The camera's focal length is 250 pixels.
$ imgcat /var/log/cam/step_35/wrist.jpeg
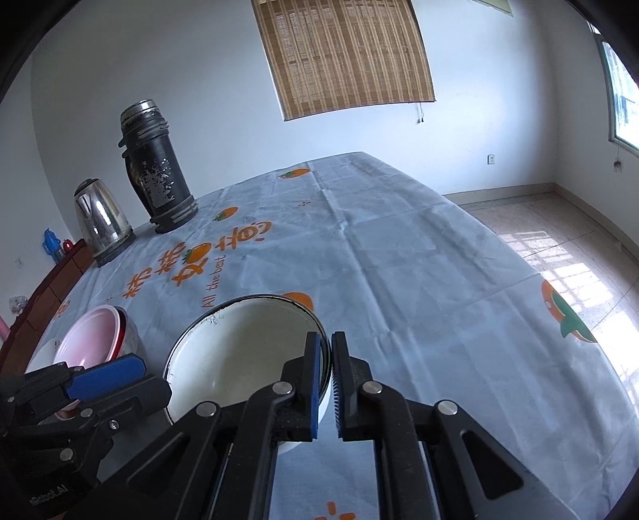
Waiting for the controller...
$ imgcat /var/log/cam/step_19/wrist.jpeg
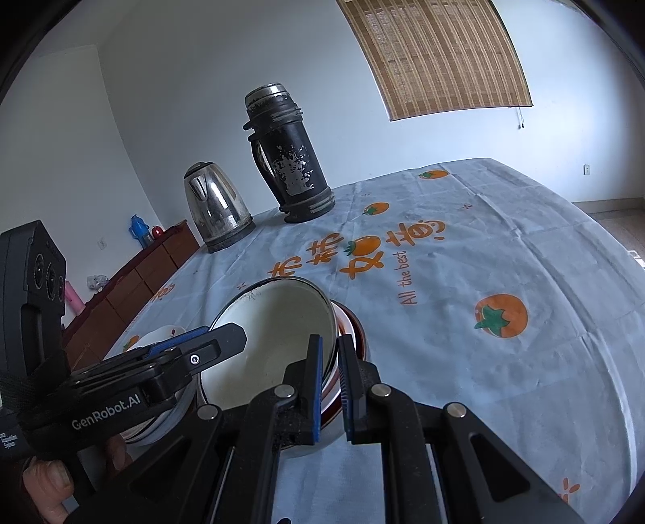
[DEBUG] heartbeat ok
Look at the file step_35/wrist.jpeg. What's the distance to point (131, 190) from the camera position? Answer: Seen from the camera, point (131, 190) lies at a depth of 5.0 ft.
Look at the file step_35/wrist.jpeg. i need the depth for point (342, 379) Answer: The camera sees point (342, 379) at a depth of 0.3 ft.
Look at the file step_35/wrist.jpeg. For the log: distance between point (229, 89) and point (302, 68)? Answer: The distance from point (229, 89) to point (302, 68) is 1.7 ft.
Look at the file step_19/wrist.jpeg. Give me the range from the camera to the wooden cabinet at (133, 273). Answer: The range from the camera to the wooden cabinet at (133, 273) is 5.4 ft.
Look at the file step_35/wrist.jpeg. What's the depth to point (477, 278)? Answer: Point (477, 278) has a depth from the camera of 0.6 ft.
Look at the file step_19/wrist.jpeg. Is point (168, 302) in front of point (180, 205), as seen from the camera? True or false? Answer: true
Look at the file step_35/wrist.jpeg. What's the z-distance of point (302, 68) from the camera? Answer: Relative to the camera, point (302, 68) sits at a depth of 4.1 ft.
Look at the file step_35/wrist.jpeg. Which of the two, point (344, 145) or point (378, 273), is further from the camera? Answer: Between point (344, 145) and point (378, 273), the greater distance from the camera belongs to point (344, 145).
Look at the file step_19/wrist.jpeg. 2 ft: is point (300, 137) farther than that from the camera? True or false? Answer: false
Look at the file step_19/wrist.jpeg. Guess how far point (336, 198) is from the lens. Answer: In camera coordinates, point (336, 198) has a depth of 2.0 ft.
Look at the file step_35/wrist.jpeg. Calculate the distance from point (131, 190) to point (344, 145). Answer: A straight line from point (131, 190) to point (344, 145) would be 5.9 ft long.
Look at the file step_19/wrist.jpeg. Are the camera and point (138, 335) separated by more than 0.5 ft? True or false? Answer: true
